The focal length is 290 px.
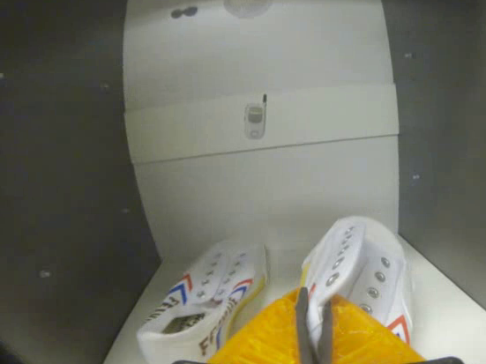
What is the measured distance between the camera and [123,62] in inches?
12.84

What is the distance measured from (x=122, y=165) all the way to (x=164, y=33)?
0.632 ft

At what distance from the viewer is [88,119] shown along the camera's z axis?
0.859 ft

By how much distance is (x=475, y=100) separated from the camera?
16.2 centimetres

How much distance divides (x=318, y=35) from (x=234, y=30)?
0.343 feet

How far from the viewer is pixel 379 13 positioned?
0.284m

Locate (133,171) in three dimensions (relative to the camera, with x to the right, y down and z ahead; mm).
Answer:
(-144, -15, 359)

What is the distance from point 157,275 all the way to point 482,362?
0.368 metres

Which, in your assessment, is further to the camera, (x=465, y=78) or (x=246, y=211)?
(x=246, y=211)

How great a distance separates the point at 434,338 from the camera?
0.156 meters

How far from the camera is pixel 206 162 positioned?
35.2 cm

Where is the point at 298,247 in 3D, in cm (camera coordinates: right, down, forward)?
(7.1, 10.1, 37.4)

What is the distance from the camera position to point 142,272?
329mm

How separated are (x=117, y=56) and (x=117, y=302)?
1.044 feet

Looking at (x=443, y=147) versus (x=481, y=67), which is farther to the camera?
(x=443, y=147)

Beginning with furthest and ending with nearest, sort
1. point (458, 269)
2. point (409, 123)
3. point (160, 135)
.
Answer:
point (160, 135), point (409, 123), point (458, 269)

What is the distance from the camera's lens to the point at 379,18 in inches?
11.25
